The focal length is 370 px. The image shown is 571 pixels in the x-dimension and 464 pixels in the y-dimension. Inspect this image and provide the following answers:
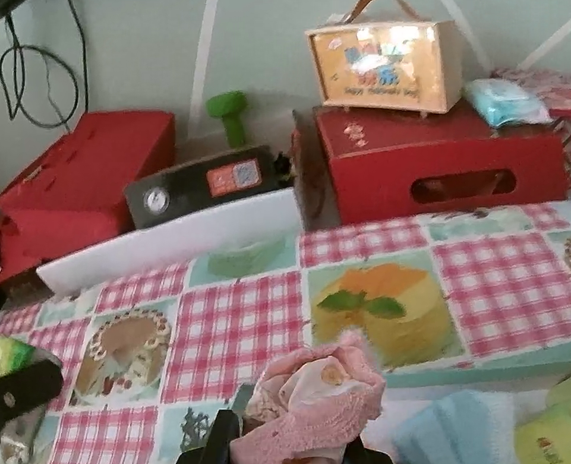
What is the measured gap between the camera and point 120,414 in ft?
0.86

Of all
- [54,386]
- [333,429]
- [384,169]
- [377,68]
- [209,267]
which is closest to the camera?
[333,429]

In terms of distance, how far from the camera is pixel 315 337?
0.28 metres

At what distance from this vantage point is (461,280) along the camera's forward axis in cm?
28.6

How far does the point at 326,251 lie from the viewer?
0.35m

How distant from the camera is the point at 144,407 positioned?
26.3 cm

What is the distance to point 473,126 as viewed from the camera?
44.1 cm

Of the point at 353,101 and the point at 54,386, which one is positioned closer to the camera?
the point at 54,386

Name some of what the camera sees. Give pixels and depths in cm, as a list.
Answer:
- light blue folded cloth (446, 441): 15.5 cm

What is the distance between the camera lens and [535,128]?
16.39 inches

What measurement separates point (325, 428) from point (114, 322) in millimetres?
339

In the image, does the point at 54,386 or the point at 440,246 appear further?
the point at 440,246

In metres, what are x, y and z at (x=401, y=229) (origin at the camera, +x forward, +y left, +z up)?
(0.357, -0.116, 0.006)

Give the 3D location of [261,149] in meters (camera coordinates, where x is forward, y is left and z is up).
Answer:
(0.414, 0.026, 0.096)

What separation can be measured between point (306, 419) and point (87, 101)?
2.464 feet

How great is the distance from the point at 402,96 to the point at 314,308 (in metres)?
0.35

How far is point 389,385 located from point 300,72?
0.57 m

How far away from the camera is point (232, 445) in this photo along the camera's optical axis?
8.6 cm
